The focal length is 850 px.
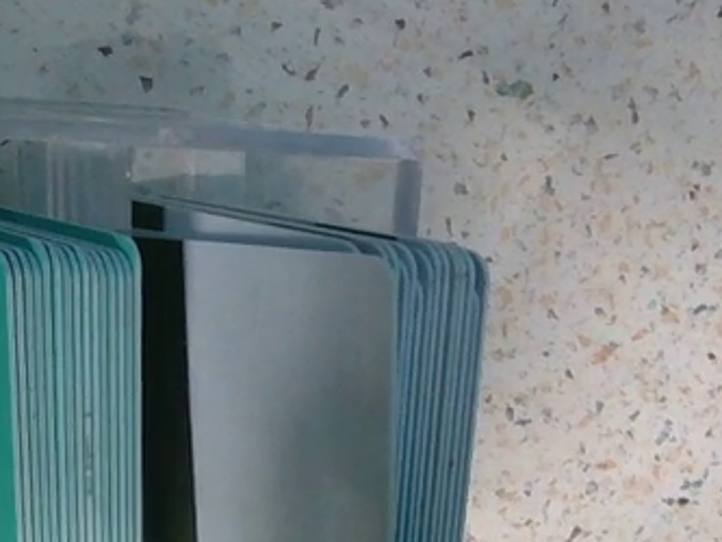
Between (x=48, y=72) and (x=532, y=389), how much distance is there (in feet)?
0.37

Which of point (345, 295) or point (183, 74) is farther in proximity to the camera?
point (183, 74)

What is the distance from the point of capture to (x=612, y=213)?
6.98 inches

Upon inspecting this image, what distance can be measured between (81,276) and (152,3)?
0.249 feet

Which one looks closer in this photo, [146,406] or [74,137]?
[146,406]

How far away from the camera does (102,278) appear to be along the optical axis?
91mm

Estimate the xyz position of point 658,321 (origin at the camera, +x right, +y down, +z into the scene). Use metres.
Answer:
(0.064, 0.011, 0.185)

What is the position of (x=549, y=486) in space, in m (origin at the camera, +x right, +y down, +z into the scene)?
(0.042, 0.048, 0.186)

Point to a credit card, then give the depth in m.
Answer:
[280,439], 0.089 m

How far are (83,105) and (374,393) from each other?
0.09m

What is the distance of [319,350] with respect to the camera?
0.08 m

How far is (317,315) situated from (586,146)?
4.17 inches

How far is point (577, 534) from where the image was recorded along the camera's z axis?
0.19 m

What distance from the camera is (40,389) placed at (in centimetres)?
8.9

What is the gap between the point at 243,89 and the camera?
155 millimetres

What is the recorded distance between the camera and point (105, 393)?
3.62 inches

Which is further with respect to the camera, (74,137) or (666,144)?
(666,144)

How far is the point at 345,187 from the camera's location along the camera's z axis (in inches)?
6.42
